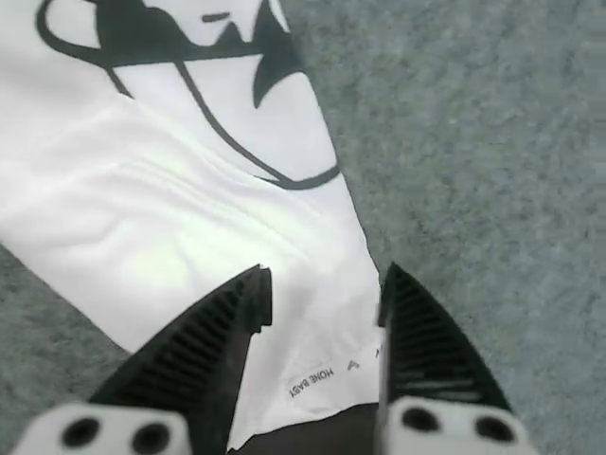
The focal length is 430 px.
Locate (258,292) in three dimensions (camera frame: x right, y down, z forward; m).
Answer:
(-0.011, 0.020, 0.124)

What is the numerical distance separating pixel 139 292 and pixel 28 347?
51 mm

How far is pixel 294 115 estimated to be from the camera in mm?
168

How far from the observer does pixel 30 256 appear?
167 mm

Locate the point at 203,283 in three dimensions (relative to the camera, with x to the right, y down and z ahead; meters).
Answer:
(-0.041, 0.027, 0.187)

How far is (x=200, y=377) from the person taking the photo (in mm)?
88

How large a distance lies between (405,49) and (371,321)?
0.409 ft

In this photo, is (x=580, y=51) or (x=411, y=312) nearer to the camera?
(x=411, y=312)

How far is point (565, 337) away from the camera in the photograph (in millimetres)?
250

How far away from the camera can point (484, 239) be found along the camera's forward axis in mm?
210

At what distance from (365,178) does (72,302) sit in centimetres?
13.2

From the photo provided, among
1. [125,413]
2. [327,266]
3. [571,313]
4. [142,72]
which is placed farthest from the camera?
[571,313]

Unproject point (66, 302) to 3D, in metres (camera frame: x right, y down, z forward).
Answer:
(-0.095, 0.033, 0.177)

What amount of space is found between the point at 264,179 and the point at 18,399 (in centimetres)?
14.6

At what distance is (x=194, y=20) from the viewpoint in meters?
0.148

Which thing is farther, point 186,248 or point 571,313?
point 571,313

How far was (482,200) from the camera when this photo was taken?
20.2 centimetres

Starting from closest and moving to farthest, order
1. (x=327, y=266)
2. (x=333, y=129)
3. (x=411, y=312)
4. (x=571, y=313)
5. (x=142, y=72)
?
(x=411, y=312), (x=142, y=72), (x=333, y=129), (x=327, y=266), (x=571, y=313)

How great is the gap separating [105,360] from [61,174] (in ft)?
0.279

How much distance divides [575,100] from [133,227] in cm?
19.8

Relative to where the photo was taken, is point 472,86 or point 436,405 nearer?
point 436,405

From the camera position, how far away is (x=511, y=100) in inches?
7.28

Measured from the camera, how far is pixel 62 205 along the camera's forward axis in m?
0.162
